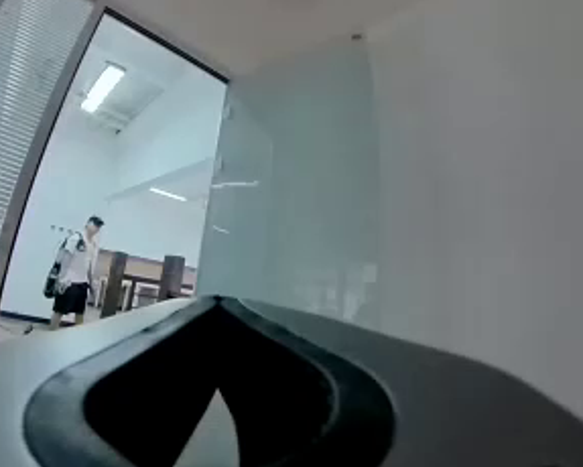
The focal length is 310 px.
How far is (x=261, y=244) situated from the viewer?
1421 mm

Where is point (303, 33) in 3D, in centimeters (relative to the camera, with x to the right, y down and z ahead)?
(15.5, -153.7, 207.6)

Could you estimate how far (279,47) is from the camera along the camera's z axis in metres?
2.139

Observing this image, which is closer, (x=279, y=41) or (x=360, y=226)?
(x=360, y=226)

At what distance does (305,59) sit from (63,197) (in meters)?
4.135

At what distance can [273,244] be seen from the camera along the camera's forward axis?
1.389 metres

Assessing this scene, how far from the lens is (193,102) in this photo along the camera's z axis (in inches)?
118.68

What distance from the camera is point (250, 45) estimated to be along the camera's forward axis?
1.874m

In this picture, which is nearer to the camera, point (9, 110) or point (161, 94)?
point (9, 110)

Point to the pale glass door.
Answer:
[289, 183]

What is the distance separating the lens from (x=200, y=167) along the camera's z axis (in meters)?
2.844

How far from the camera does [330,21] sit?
195.3cm

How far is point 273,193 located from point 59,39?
1230 mm

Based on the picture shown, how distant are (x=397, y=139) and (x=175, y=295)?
212.9 cm

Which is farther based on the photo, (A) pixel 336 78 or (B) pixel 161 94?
(B) pixel 161 94

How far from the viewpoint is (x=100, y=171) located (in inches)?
164.03

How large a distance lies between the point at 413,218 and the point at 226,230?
2.829 feet

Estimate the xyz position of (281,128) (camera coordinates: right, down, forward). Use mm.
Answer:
(-40, -514, 1469)
